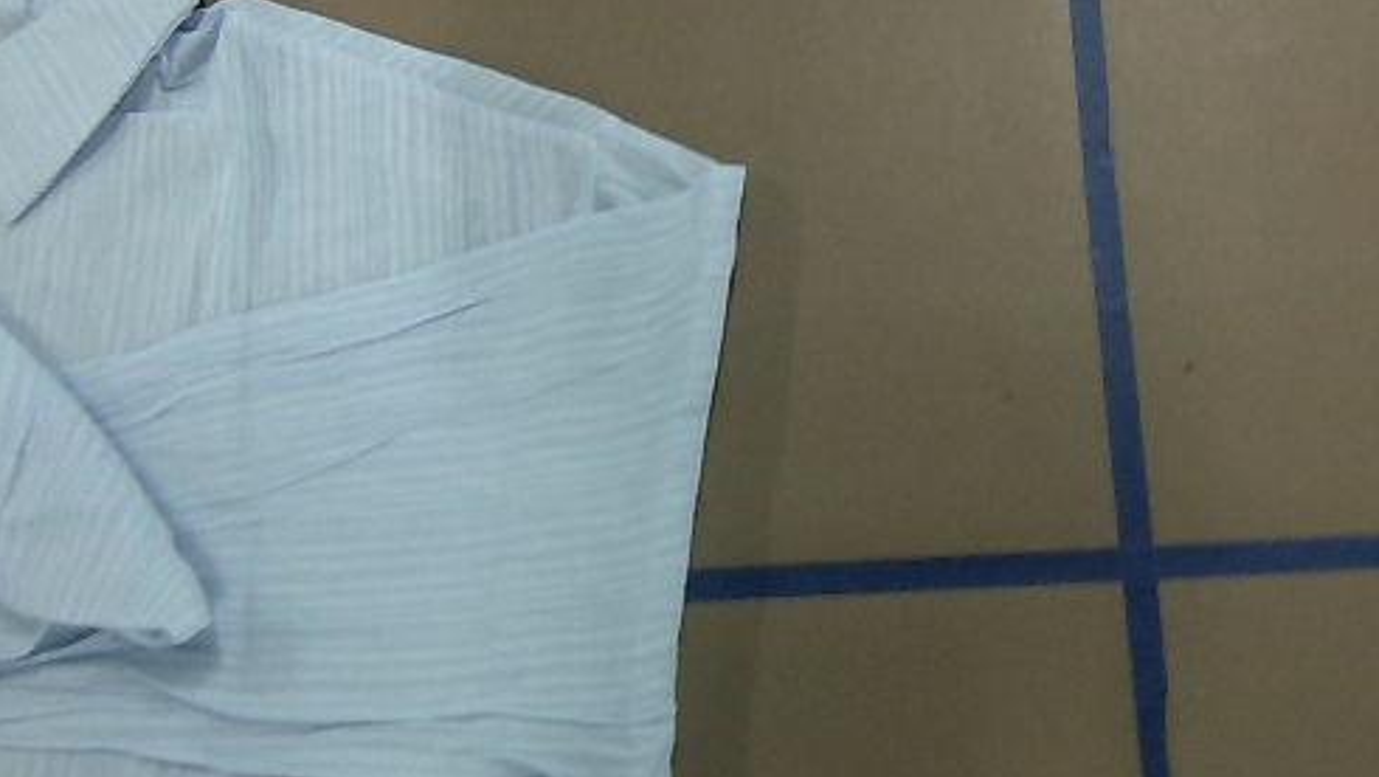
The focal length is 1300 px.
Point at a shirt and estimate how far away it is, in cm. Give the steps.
Pixel: (333, 316)
Opposite edges: (264, 774), (346, 27)
Size in pixels = sqrt((346 - 264)^2 + (774 - 27)^2) = 751 px
True size: about 24.5 cm
Distance from the camera = focal length * true size / size in pixels = 1300 * 24.5 / 751 = 42.4 cm
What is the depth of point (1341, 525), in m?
0.374
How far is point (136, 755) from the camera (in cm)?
39.2
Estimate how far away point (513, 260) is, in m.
0.425
